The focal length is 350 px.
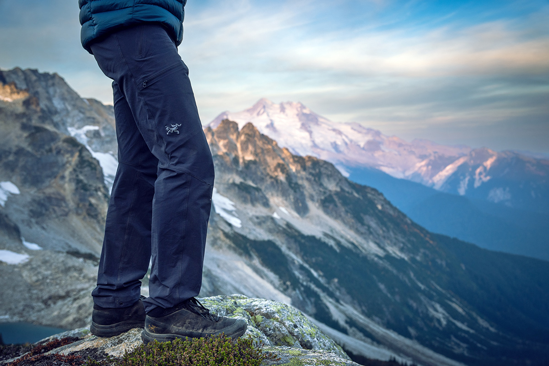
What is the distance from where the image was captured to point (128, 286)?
14.2 ft

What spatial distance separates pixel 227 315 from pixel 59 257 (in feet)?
224

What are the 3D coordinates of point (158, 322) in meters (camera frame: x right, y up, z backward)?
(-1.16, -1.39, -3.53)

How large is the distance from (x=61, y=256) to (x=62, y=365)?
228 feet

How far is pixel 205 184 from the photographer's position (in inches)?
137

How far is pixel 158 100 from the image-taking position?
3500 millimetres

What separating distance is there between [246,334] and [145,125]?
280cm

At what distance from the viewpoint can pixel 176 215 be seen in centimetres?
337

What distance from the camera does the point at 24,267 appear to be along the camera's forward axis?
2276 inches

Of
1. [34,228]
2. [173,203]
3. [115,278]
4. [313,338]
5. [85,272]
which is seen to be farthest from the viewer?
[34,228]

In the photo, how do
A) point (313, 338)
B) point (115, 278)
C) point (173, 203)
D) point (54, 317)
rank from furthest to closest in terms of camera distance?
point (54, 317), point (313, 338), point (115, 278), point (173, 203)

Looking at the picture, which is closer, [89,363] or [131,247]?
[89,363]

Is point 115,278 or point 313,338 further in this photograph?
point 313,338

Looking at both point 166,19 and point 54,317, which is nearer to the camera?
point 166,19

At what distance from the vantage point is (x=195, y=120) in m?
3.60

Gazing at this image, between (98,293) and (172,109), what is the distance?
2474 millimetres

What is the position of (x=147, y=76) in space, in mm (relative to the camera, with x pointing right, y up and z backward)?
(-1253, 1055, -3492)

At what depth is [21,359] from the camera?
13.4ft

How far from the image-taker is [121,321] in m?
4.30

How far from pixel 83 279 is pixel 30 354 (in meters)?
60.1

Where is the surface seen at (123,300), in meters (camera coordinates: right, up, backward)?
(-1.82, -1.42, -4.27)

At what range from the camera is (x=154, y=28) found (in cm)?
360

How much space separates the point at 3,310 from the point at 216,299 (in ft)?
194
